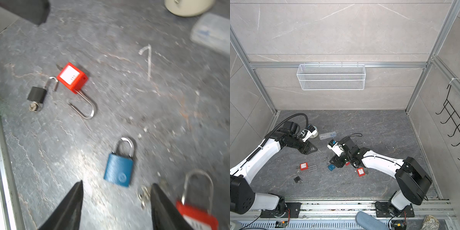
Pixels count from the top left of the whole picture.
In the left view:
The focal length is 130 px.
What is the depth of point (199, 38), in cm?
21.2
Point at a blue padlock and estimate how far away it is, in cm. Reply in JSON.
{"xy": [118, 170], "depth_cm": 17.9}
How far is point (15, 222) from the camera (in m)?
0.211
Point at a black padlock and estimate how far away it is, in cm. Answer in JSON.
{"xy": [37, 94], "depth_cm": 26.3}
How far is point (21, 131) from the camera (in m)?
0.260
